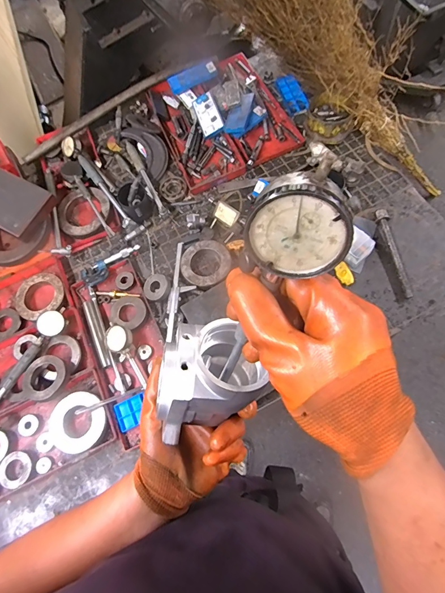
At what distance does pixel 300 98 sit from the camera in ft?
3.256

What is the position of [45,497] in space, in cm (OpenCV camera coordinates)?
(-34.4, 39.0, 68.8)

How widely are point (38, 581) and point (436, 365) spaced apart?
1612 millimetres

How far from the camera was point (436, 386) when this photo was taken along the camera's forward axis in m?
1.465

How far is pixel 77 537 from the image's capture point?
0.360m

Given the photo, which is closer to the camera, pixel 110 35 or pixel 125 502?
pixel 125 502

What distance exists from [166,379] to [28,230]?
69.2cm

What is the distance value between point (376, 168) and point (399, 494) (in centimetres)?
84.8

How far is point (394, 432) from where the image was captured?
0.203 metres

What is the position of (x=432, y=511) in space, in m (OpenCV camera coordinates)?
(0.121, 0.124, 0.205)

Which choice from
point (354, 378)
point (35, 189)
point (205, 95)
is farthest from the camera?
point (205, 95)

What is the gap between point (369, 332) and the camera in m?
0.205

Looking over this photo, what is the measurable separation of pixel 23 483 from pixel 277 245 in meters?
0.747

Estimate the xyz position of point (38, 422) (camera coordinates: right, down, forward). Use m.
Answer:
(-0.386, 0.266, 0.746)

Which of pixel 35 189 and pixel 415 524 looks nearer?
pixel 415 524

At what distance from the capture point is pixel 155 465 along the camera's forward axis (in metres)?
0.358

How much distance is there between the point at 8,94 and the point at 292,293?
161.8cm

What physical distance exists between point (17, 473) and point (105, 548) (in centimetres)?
44.9

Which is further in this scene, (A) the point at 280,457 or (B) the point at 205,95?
(A) the point at 280,457

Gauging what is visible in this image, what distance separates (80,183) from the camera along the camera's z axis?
929 millimetres

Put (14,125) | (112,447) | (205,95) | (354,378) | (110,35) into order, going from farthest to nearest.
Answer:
(14,125), (110,35), (205,95), (112,447), (354,378)

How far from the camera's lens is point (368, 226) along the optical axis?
2.677ft

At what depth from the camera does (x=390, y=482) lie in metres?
0.206
